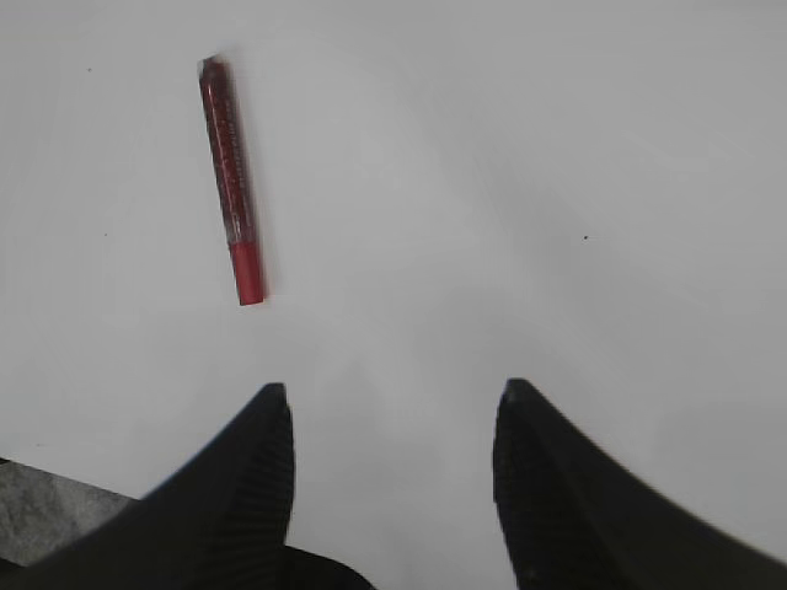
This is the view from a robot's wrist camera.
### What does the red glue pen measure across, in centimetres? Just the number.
1.5

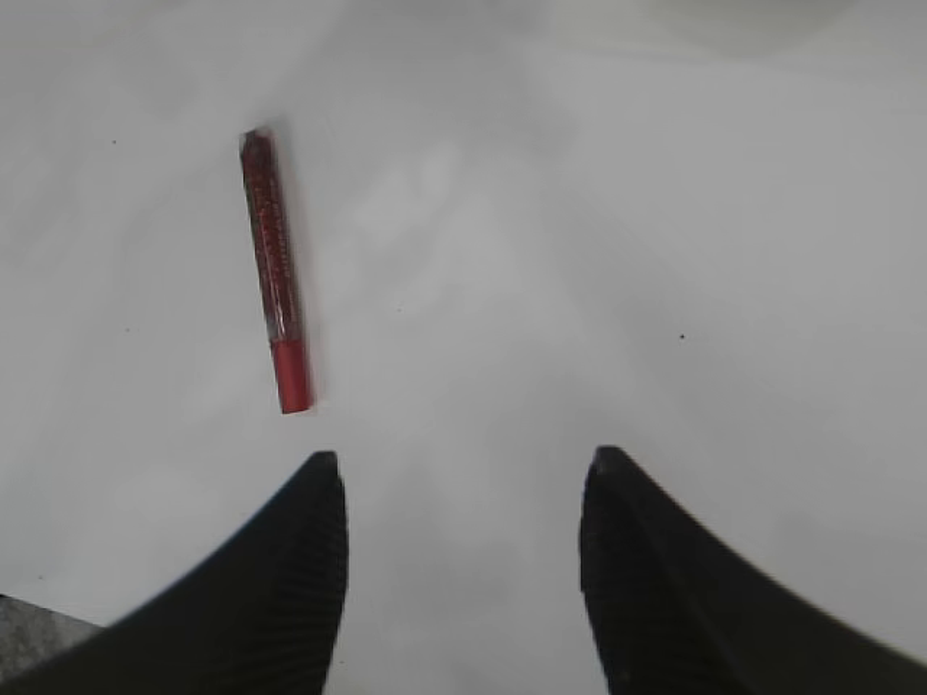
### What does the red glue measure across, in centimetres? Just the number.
1.6

